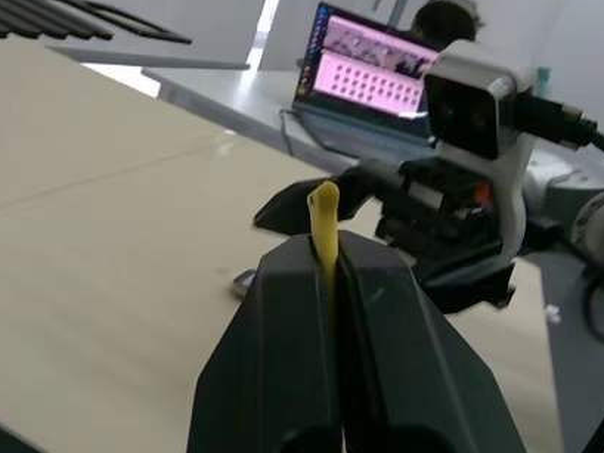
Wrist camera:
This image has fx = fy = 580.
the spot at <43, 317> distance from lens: 30.9 cm
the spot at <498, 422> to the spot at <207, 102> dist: 104.6 cm
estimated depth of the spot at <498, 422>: 6.3 cm
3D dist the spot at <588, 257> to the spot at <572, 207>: 3.0 cm
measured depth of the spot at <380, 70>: 119.5 cm
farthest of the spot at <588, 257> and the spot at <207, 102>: The spot at <207, 102>
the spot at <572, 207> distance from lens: 34.1 cm
